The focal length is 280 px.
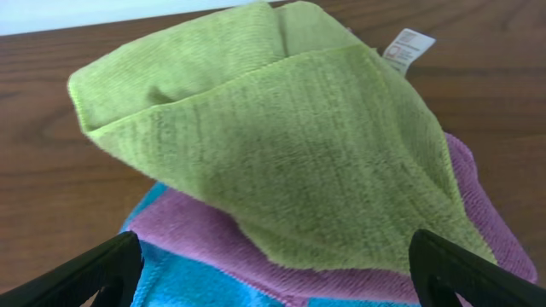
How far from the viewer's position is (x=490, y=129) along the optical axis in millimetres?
213

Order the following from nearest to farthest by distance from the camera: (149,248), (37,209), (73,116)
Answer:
(149,248) → (37,209) → (73,116)

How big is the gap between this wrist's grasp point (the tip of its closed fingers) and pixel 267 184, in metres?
0.048

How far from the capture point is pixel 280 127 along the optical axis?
0.143 meters

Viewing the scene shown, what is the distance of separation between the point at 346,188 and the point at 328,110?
4.0 centimetres

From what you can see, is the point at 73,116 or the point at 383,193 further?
the point at 73,116

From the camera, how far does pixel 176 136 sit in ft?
0.486

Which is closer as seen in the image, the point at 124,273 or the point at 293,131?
the point at 124,273

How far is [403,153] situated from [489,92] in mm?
153

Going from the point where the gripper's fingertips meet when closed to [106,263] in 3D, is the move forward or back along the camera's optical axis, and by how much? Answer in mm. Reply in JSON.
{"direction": "back", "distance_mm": 19}

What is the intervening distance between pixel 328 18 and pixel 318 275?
5.71 inches

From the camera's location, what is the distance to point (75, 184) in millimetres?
216

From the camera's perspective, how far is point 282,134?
142 millimetres

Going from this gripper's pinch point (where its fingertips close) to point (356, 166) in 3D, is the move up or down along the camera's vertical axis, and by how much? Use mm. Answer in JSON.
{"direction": "up", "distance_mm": 28}

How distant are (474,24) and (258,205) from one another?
25.4 cm

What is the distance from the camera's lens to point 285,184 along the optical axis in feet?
0.450

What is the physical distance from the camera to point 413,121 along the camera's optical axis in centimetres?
14.4

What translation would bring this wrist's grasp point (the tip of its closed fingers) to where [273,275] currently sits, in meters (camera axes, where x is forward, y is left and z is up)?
(0.039, -0.002, -0.025)

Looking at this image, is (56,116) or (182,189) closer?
(182,189)

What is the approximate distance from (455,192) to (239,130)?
0.112 m

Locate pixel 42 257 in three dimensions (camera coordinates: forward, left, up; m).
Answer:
(0.201, 0.168, -0.078)

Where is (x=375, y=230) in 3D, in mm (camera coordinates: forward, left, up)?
(126, -48, -36)

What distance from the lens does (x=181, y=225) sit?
0.151 metres

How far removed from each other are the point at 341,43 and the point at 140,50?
0.124 m

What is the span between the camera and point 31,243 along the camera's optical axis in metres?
0.205

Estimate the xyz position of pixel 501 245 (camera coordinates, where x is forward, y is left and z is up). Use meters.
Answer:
(0.146, -0.123, -0.050)

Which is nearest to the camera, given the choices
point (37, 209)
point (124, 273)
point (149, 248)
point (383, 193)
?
point (124, 273)
